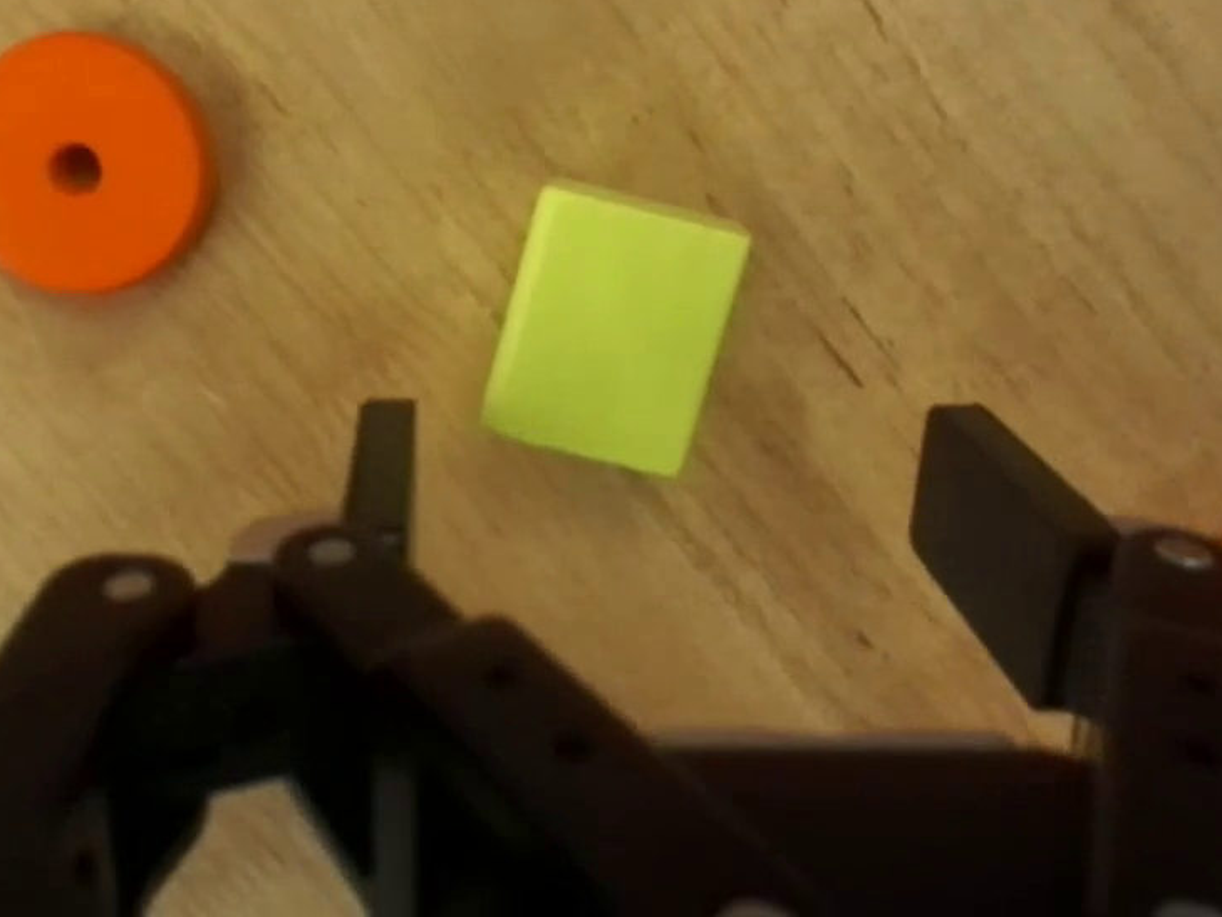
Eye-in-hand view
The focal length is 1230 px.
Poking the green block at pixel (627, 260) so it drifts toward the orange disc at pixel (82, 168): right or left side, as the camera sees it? right
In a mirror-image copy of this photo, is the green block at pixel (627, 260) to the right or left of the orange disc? left
